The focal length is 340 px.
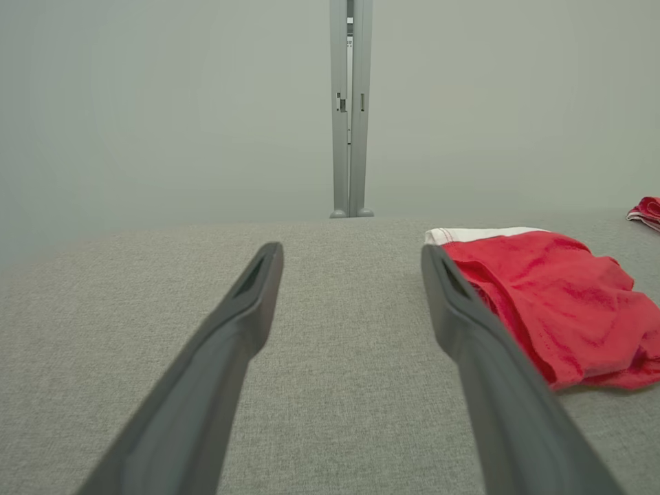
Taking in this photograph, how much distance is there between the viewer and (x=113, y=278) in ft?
1.19

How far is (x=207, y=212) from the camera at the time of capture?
795 millimetres

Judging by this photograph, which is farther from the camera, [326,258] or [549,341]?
[326,258]

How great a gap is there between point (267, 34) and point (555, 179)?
76.3cm

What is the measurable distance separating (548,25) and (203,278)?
818 millimetres

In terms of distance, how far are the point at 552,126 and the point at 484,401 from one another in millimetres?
904

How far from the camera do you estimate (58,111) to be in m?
0.66

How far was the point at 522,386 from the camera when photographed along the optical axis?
0.06m

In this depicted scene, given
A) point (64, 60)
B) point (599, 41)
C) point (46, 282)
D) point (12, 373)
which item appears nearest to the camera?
point (12, 373)

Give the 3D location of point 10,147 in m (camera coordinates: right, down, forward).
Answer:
(-0.670, -0.209, 0.684)

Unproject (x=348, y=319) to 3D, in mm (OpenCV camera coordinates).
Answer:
(16, 62, 290)

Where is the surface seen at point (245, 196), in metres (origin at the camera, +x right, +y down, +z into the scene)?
(-0.197, -0.121, 0.783)

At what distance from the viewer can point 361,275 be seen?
13.52 inches

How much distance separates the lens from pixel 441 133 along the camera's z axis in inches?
29.18

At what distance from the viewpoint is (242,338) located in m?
0.08

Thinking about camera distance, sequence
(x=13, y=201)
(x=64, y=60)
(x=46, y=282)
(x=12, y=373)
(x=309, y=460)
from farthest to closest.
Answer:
(x=13, y=201) > (x=64, y=60) > (x=46, y=282) > (x=12, y=373) > (x=309, y=460)

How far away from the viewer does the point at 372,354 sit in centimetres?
25.7

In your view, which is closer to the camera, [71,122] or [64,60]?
[64,60]

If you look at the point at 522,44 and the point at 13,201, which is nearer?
the point at 522,44

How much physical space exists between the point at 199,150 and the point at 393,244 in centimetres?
52.2

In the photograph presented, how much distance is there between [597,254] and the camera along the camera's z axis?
14.53 inches

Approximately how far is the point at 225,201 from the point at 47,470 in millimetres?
641

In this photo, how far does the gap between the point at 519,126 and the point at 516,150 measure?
0.06 metres
